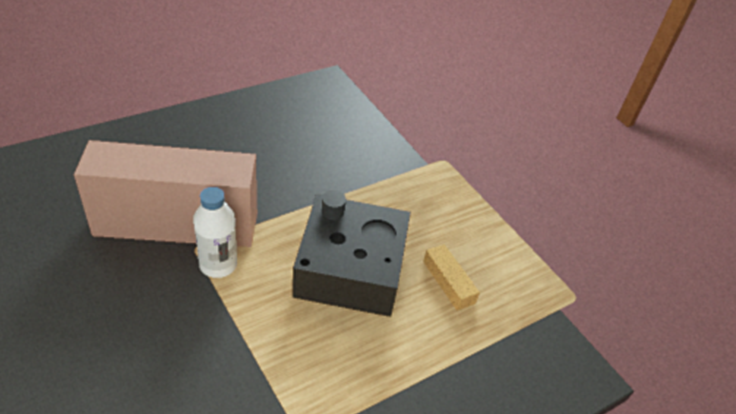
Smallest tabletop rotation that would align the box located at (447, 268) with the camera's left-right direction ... 63 deg
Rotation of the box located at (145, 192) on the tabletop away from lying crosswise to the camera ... 0 deg
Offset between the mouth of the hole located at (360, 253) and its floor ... 0.8 cm
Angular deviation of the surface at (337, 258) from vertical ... 90 deg
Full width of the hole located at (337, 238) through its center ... 2.3 cm
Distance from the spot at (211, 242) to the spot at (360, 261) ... 19.9 cm
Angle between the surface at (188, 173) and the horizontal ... 0 deg
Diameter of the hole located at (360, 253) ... 1.9 cm
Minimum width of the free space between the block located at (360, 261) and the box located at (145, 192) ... 7.8 cm
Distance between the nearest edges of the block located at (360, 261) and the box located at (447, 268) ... 3.2 cm
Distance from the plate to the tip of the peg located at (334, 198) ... 2.6 cm
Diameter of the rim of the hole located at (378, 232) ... 5.0 cm
